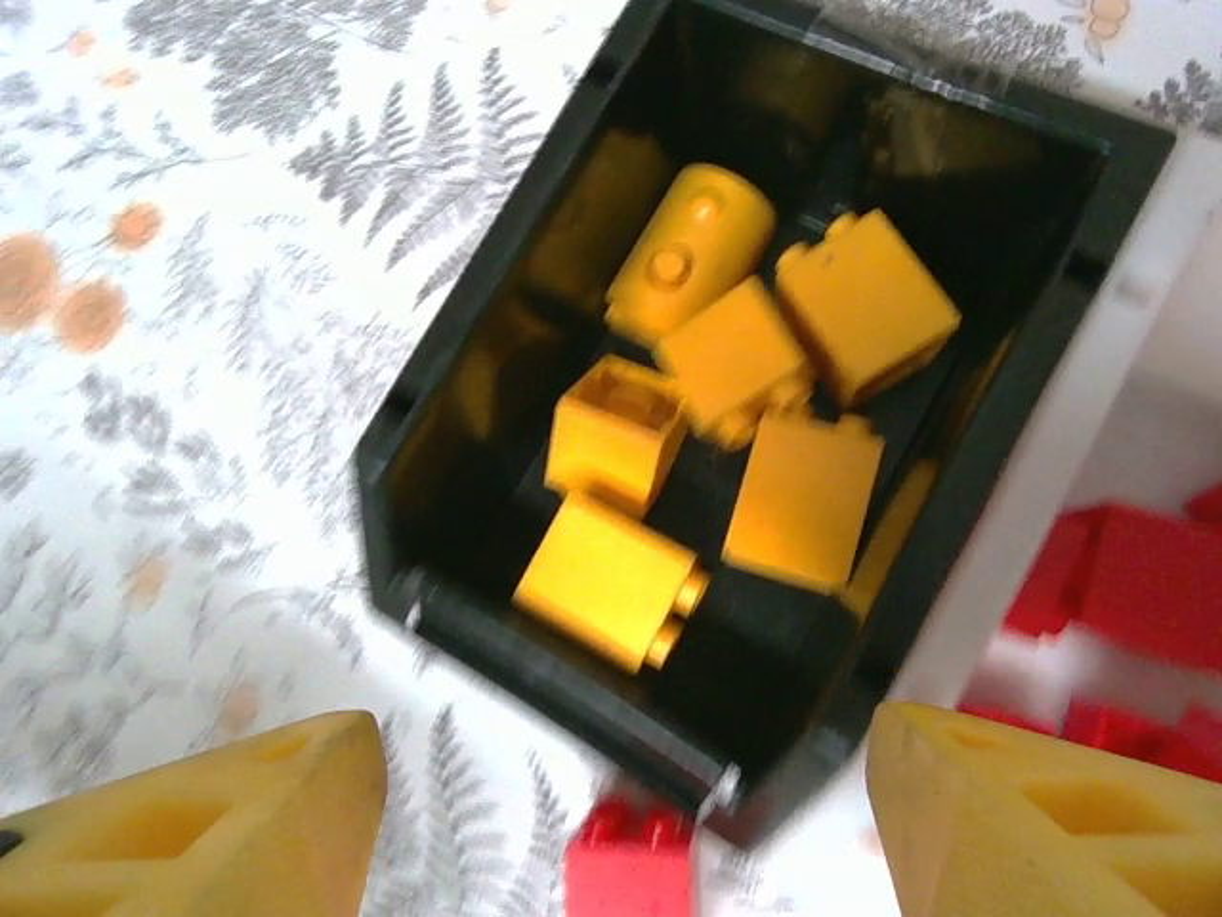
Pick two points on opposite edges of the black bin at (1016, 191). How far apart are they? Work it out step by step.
True size ≈ 17.1 cm
Edges: (544, 711), (901, 62)
Size in pixels = √((901 − 544)² + (711 − 62)²) = 741 px
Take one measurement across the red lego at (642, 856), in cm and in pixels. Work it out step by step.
True size ≈ 3.1 cm
Edges: (568, 856), (692, 856)
Size in pixels = 692 − 568 = 124 px
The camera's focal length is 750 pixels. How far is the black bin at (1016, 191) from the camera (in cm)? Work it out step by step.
Depth = focal length × true size / size in pixels = 750 × 17.1 / 741 = 17.3 cm
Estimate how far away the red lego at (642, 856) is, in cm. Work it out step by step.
Depth = focal length × true size / size in pixels = 750 × 3.1 / 124 = 18.8 cm
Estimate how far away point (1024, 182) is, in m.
0.162
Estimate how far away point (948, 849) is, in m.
0.073
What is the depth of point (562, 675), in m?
0.182
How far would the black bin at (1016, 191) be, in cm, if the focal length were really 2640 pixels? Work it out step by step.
Depth = focal length × true size / size in pixels = 2640 × 17.1 / 741 = 60.9 cm
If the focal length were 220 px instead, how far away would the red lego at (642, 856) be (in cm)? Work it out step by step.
Depth = focal length × true size / size in pixels = 220 × 3.1 / 124 = 5.5 cm
